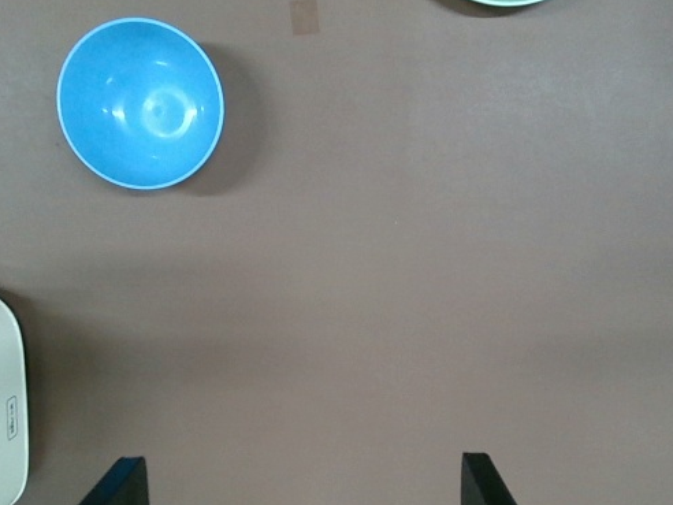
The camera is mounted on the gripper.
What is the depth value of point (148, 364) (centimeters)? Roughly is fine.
52 cm
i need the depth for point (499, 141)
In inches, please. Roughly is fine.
19 in
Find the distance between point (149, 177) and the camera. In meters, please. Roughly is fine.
0.46 m
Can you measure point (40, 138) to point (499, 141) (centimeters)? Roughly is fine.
42 cm
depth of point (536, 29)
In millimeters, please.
474 mm
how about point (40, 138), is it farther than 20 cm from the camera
yes
